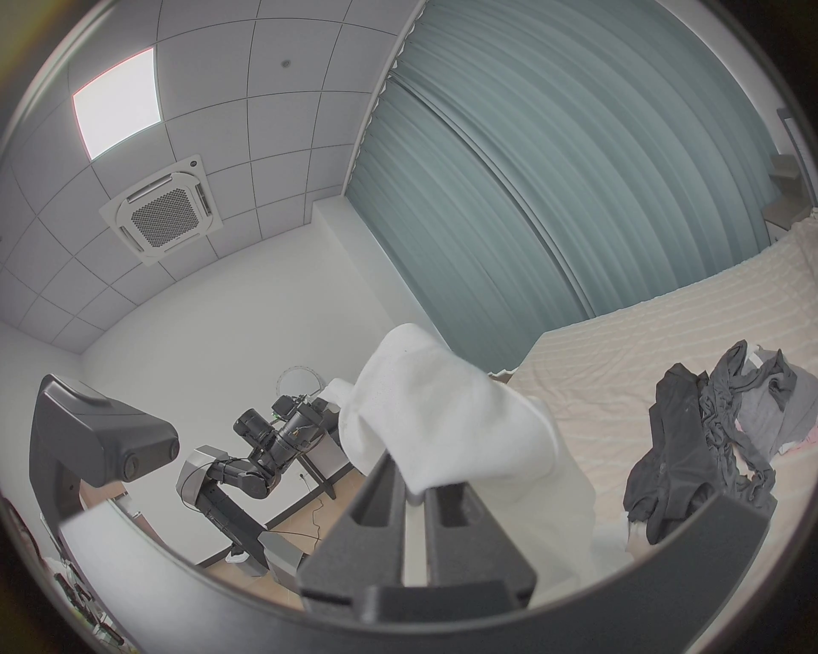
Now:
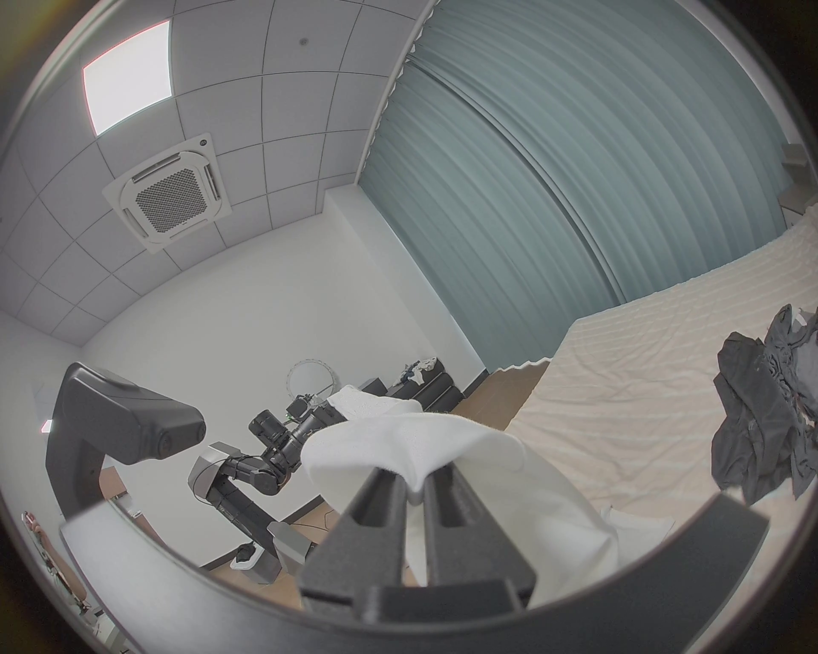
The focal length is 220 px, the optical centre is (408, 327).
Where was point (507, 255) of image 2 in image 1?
[482, 268]
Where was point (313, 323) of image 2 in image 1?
[301, 331]
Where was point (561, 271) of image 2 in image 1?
[532, 285]
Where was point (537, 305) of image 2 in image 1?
[511, 316]
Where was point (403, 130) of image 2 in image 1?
[385, 146]
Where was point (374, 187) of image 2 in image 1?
[359, 198]
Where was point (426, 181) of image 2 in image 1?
[407, 196]
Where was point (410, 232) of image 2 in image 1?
[393, 244]
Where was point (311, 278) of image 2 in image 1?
[299, 287]
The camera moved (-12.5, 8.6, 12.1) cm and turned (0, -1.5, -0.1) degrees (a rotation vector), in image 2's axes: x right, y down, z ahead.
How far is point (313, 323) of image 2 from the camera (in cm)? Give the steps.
Match in image 1: (301, 331)
Lens distortion: small
Corrected for the turn = (301, 331) rotated by (0, 1.5, 0.1) degrees = (308, 331)
Disparity in y = 331 − 323 = 8 px, too small to triangulate
Depth ≈ 227.7 cm
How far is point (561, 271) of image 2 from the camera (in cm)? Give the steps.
Match in image 1: (532, 285)
Lens distortion: too large to triangulate
Depth ≈ 137.4 cm
